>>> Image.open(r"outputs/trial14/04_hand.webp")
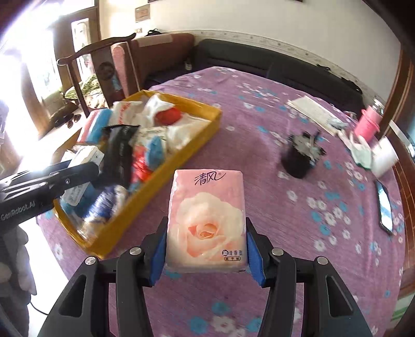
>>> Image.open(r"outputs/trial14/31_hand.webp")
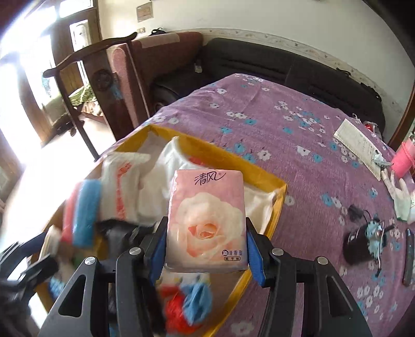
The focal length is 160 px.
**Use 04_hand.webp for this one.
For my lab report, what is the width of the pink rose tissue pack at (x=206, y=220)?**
5.2cm

